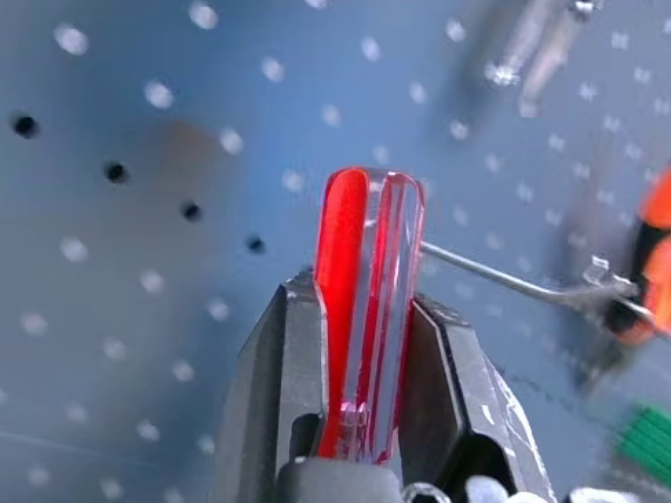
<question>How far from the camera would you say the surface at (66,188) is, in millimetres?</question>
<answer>187 mm</answer>
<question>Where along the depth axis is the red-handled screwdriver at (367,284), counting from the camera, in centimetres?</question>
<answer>11.1 cm</answer>
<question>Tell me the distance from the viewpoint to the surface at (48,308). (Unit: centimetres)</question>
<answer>19.2 cm</answer>
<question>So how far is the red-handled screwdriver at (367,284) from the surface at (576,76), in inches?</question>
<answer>9.9 in</answer>
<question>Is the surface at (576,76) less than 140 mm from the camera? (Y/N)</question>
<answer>N</answer>
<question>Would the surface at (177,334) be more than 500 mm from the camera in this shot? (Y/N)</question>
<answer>N</answer>
